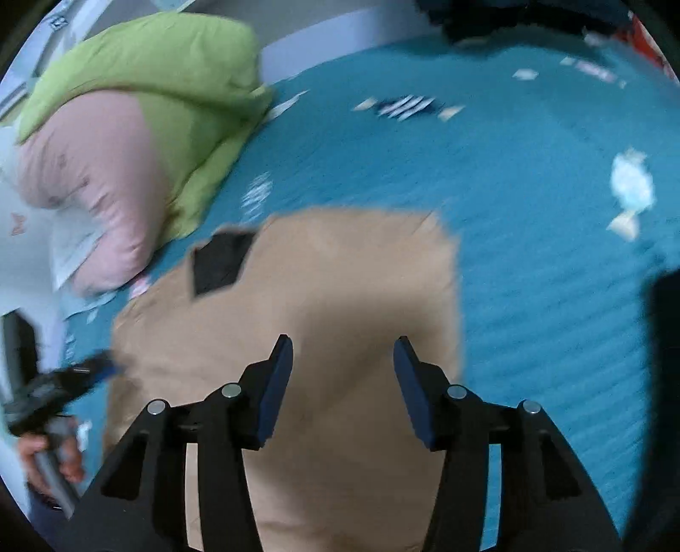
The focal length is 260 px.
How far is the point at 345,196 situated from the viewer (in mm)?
262

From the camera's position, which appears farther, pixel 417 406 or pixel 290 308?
pixel 290 308

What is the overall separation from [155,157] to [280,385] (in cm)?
38.5

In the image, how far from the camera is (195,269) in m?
0.283

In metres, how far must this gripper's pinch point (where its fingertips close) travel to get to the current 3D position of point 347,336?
0.051

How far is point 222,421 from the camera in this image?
0.206ft

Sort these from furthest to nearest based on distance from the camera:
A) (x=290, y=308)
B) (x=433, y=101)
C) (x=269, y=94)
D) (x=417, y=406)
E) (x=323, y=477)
1. (x=269, y=94)
2. (x=433, y=101)
3. (x=290, y=308)
4. (x=323, y=477)
5. (x=417, y=406)

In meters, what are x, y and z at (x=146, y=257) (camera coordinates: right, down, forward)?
(-0.311, -0.032, 0.340)

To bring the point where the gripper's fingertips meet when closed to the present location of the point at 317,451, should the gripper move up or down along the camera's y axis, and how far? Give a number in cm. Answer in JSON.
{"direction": "down", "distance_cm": 8.3}

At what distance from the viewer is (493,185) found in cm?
20.0

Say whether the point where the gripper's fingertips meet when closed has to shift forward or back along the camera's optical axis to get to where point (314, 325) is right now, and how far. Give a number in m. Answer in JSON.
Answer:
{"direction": "forward", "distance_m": 0.060}

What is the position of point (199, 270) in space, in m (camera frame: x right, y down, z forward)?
(-0.164, -0.009, 0.279)

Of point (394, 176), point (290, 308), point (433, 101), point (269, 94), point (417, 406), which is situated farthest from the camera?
point (269, 94)

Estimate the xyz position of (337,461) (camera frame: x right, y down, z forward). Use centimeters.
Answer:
(-0.1, 12.3, 14.4)

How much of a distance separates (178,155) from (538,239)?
0.466m

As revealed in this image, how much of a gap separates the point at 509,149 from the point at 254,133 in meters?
0.458

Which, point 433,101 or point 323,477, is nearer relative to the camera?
point 323,477

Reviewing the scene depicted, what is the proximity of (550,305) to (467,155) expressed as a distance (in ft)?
0.562

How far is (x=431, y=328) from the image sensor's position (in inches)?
6.59

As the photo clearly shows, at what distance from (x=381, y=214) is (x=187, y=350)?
0.230m

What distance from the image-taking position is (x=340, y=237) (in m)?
0.213

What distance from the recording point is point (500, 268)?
16.8 centimetres

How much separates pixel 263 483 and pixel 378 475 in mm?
86

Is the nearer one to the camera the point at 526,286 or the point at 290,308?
the point at 526,286

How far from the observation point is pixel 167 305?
27.6 centimetres

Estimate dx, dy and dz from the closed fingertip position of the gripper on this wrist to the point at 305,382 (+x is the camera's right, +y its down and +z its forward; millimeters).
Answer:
(-25, 38, 46)

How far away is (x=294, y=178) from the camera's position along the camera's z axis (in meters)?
0.312
